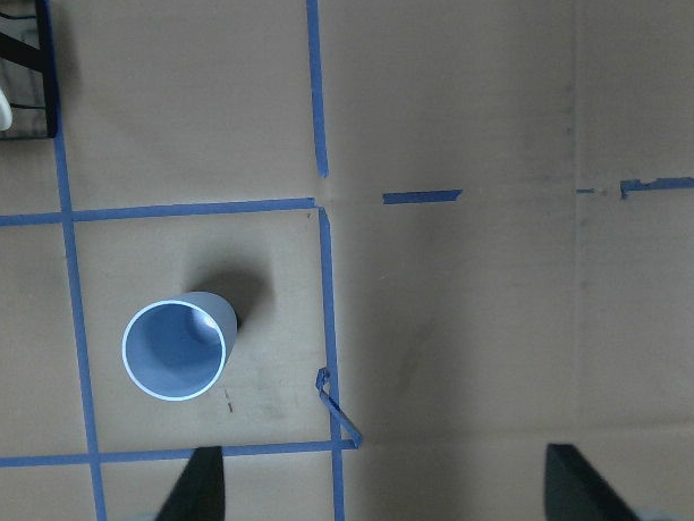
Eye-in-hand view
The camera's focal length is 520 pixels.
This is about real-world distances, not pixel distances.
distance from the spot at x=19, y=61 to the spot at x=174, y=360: 0.28 m
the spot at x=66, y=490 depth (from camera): 0.53 m
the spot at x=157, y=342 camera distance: 0.45 m
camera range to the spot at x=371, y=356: 0.51 m
